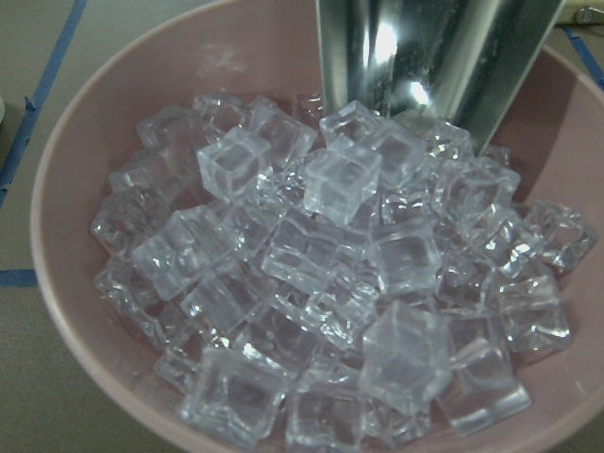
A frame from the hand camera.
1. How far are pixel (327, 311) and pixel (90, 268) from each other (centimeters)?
8.5 centimeters
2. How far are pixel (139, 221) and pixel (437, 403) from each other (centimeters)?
12.7 centimeters
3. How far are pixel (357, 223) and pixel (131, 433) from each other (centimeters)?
13.3 centimeters
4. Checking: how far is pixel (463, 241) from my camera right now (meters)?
0.177 meters
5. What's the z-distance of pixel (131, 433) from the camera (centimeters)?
18.9 centimeters
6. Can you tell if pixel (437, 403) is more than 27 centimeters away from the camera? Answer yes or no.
no
